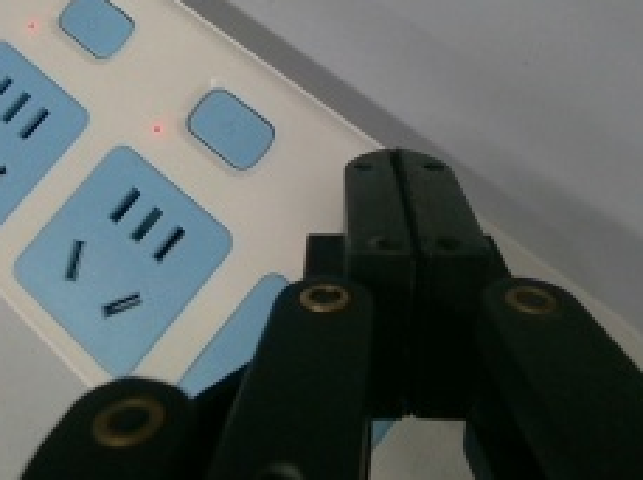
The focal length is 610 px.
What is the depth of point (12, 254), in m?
0.122
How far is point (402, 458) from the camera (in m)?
0.081
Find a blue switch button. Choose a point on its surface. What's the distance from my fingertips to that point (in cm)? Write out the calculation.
Where the fingertips would meet: pixel (378, 189), depth ≈ 11.2 cm
Blue switch button: pixel (226, 122), depth ≈ 12.3 cm
Ahead = object depth - fingertip depth = 12.3 - 11.2 = 1.1 cm
Right of the fingertips ≈ -3.0 cm
Down from the fingertips ≈ -1.3 cm
Distance = √(ahead² + right² + down²) = √(1.1² + (-3.0)² + (-1.3)²) = 3.4 cm
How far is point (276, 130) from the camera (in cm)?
12.1
